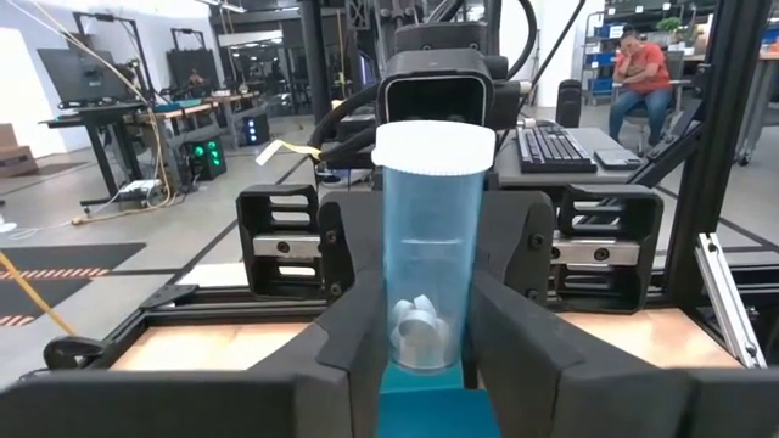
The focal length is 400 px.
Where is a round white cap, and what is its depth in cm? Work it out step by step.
Pixel: (433, 147)
Endpoints: (376, 143), (494, 152)
Span in the image = sqrt((494 - 376)**2 + (152 - 143)**2) = 118 px
Actual span ~ 2.6 cm
Depth = focal length * actual span / span in the image = 400 * 2.6 / 118 = 8.8 cm
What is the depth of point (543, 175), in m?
0.846
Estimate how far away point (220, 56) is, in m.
5.067
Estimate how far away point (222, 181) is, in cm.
450.9
